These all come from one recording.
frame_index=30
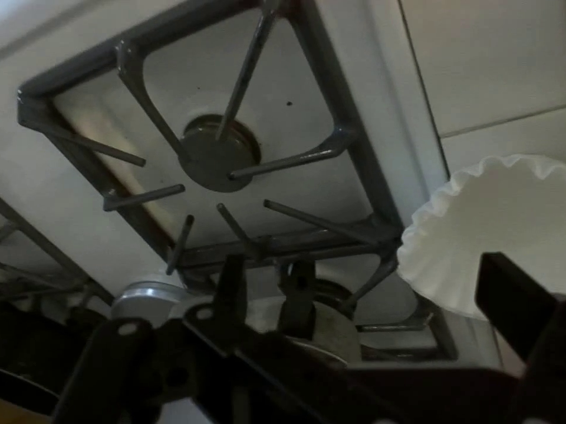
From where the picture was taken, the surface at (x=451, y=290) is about 32.2 cm away.
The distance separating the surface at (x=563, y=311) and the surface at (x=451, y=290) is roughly 21.7 cm.
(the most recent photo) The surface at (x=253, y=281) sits 47.9 cm from the camera.
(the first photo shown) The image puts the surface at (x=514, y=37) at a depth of 24.7 cm.
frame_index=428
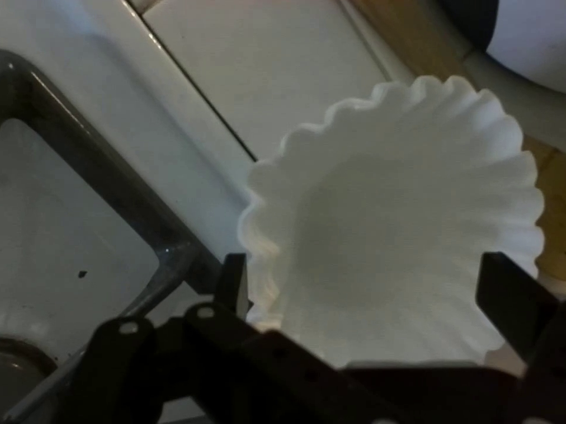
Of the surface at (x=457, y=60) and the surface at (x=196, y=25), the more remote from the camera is the surface at (x=457, y=60).
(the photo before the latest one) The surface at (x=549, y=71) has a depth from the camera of 25.5 cm.
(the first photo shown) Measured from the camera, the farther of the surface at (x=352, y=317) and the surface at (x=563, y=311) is the surface at (x=352, y=317).
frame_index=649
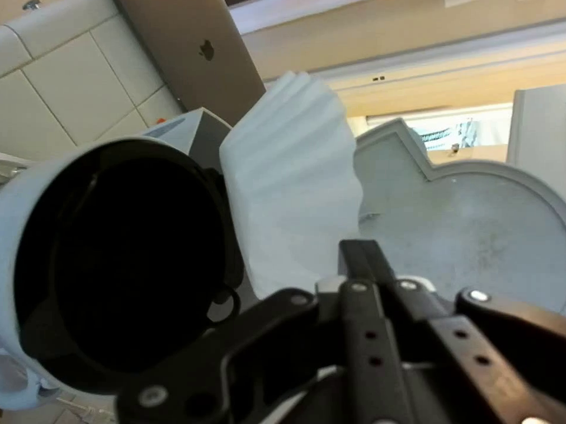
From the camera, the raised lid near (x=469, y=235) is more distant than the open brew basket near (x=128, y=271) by 7.4 cm.
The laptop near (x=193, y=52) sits 71.4 cm from the camera.
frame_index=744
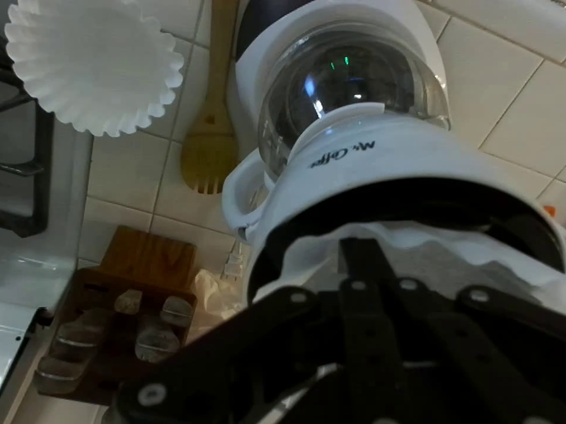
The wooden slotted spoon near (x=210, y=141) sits 48.9 cm from the camera.
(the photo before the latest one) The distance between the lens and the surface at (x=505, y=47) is 137.8 cm.
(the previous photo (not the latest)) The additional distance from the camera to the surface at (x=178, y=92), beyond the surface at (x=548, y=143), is 12.4 cm.
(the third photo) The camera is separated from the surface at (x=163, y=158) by 25.2 cm.
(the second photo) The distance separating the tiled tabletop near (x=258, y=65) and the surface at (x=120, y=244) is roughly 11.6 cm.
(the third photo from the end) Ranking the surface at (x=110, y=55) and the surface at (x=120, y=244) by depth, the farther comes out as the surface at (x=120, y=244).
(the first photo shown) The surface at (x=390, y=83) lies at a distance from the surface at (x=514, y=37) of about 7.4 cm.
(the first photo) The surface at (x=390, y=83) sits 28.5 cm from the camera.
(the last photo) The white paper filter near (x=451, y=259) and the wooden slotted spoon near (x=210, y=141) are 37.5 cm apart.
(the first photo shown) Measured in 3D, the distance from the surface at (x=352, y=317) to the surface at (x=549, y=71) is 29.0 cm.
